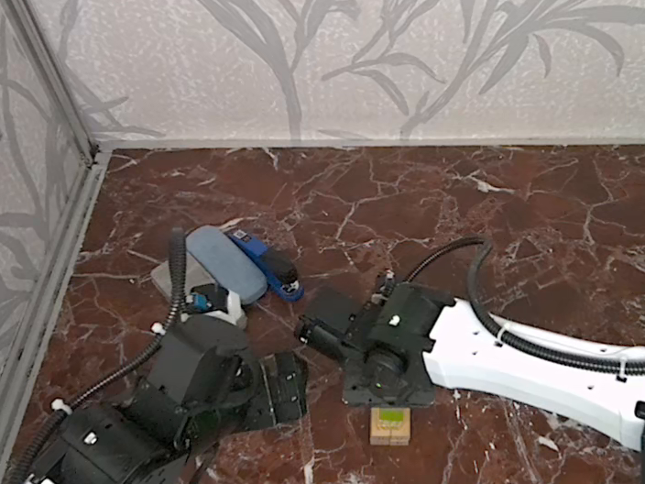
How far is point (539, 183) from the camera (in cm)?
119.2
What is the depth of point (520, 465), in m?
0.88
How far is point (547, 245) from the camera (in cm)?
110.4
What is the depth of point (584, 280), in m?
1.06
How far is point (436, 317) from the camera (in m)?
0.58
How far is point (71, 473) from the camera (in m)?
0.48
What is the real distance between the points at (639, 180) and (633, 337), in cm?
33.0
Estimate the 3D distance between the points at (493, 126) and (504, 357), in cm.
78.6
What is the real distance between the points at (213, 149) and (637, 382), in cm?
93.6
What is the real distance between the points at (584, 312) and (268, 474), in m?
0.51
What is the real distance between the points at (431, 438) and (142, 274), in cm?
51.2
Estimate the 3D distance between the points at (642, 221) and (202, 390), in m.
0.84
